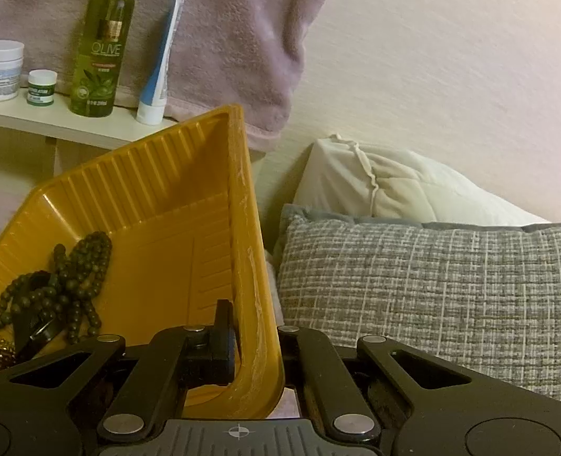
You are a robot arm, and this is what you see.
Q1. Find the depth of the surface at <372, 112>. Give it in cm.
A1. The surface at <372, 112> sits about 48.3 cm away.

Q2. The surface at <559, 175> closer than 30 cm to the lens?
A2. No.

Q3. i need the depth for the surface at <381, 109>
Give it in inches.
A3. 19.0 in, roughly.

